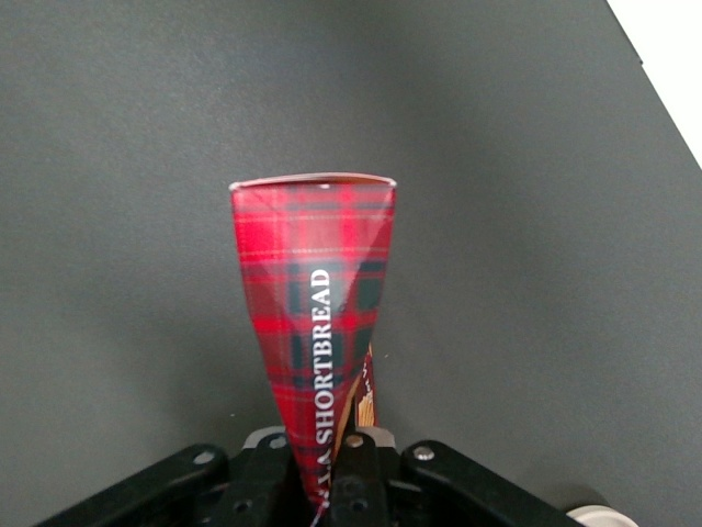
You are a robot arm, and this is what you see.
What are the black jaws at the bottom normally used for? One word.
Gripping
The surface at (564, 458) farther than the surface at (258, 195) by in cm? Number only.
14.9
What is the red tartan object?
It is a shortbread package.
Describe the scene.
A red tartan package with white lettering stands upright between the black jaws of a gripper. Behind it is a plain dark grey surface, with a bright white area in the top right corner. Part of a round whitish object shows at the bottom right edge.
